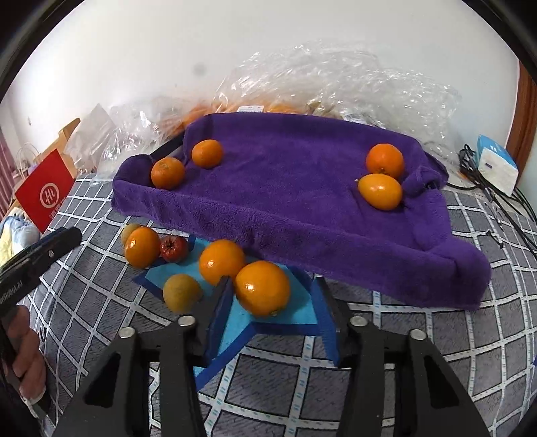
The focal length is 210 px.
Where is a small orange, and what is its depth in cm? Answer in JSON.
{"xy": [261, 284], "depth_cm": 10.4}
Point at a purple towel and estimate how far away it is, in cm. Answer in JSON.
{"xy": [282, 195], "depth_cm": 19.1}
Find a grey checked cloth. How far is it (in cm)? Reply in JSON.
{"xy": [289, 407], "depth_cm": 8.1}
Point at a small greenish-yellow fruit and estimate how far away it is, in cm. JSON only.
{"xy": [181, 291], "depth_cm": 11.6}
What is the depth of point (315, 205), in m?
0.178
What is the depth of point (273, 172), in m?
0.216
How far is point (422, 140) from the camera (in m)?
0.254
